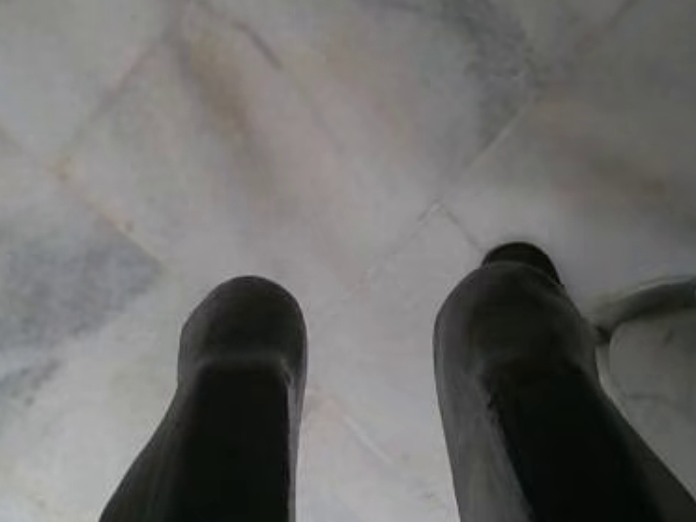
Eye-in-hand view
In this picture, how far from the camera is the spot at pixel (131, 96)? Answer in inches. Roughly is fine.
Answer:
Approximately 25 in.
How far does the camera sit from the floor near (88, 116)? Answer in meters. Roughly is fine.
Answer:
Approximately 0.63 m.
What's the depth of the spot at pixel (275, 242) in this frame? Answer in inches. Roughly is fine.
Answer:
Approximately 25 in.
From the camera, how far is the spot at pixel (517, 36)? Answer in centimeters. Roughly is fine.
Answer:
Approximately 60 cm.
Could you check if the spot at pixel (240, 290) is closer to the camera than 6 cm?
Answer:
No.
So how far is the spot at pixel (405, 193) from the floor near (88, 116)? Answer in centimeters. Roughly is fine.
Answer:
Approximately 27 cm.
